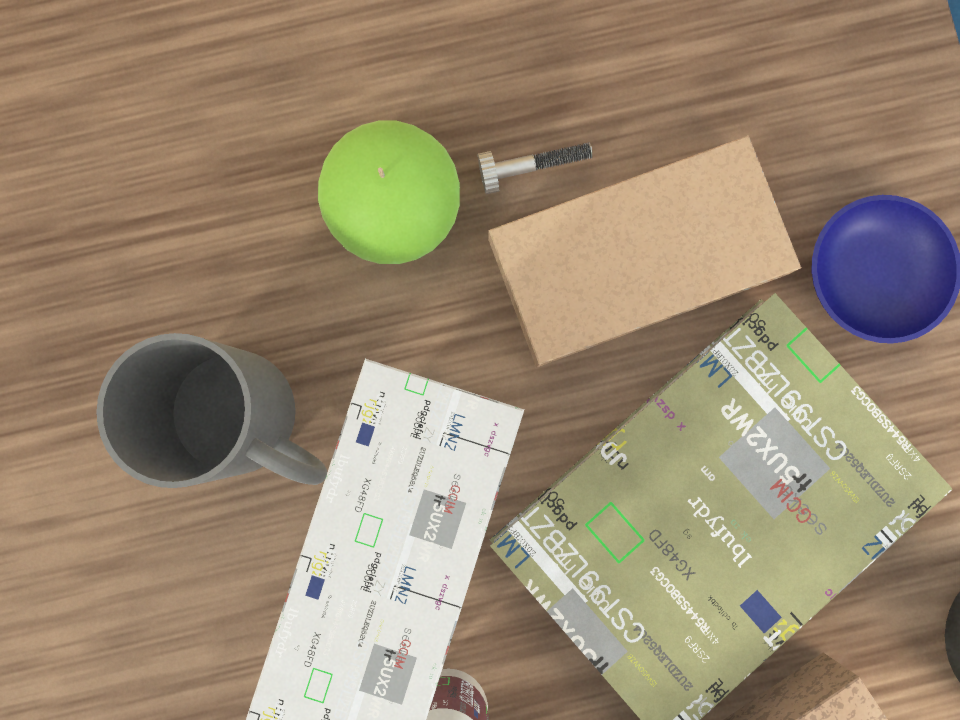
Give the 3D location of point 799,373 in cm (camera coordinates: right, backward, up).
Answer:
(18.0, -50.2, -0.8)

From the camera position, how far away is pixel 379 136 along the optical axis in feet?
1.54

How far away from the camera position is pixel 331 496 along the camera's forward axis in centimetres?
32.6

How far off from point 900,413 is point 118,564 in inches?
18.47

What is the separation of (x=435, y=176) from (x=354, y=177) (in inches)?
1.68

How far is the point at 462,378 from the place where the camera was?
0.53 m

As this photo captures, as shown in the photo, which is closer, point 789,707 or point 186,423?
point 789,707

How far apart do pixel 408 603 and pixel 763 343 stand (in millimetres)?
277

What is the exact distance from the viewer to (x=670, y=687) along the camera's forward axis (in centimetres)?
49.1

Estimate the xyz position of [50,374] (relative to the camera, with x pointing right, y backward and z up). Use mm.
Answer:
(-255, -528, -9)

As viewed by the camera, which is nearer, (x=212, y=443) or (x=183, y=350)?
(x=183, y=350)

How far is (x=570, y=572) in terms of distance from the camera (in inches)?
19.48

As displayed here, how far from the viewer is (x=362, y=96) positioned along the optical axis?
21.25 inches

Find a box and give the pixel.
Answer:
(387, 552)

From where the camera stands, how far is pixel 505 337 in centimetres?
53.0

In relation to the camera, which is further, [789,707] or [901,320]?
[901,320]

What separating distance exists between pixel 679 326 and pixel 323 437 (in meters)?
0.22

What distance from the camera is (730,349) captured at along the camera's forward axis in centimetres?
50.3
